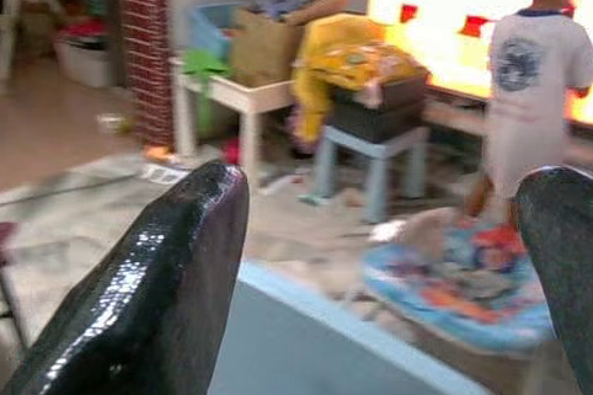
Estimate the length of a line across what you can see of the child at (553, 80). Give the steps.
Real size ~ 22.2 cm
Edge pixels: (493, 71), (590, 86)
Apparent size = sqrt((590 - 493)**2 + (86 - 71)**2) = 98 px
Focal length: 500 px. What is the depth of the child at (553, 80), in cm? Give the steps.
Depth = focal length * real size / apparent size = 500 * 22.2 / 98 = 113.3 cm
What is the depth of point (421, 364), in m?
0.37
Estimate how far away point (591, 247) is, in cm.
7.6
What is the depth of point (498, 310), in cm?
105.2
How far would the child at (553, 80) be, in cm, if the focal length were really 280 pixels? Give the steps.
Depth = focal length * real size / apparent size = 280 * 22.2 / 98 = 63.4 cm
